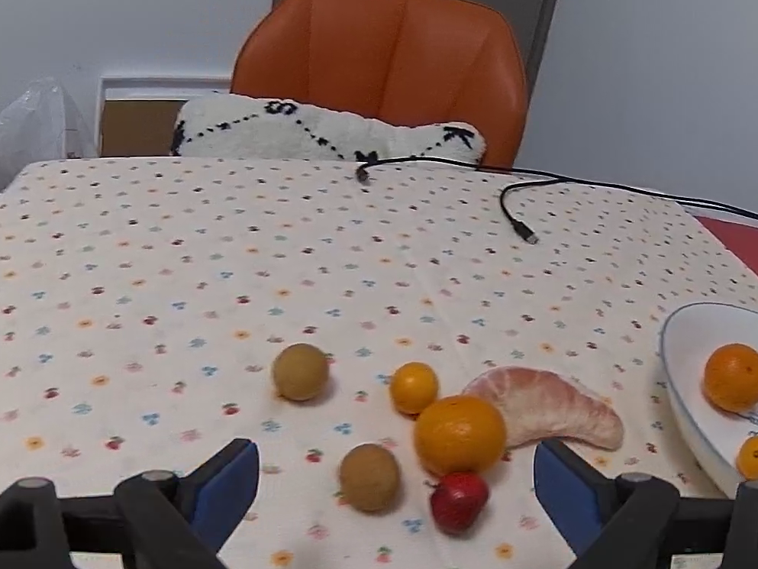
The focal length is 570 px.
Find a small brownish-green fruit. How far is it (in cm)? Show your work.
Position in the image: (300, 367)
Edge pixels: (300, 344), (300, 401)
Apparent span = 401 - 344 = 57 px
True span ≈ 2.6 cm
Depth = focal length × true span / apparent span = 570 × 2.6 / 57 = 26.0 cm
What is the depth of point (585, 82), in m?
1.51
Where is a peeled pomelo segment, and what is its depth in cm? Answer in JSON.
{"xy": [538, 402], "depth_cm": 27.3}
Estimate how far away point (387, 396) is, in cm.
28.1
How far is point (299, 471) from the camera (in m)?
0.23
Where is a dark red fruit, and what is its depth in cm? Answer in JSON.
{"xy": [462, 495], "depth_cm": 21.2}
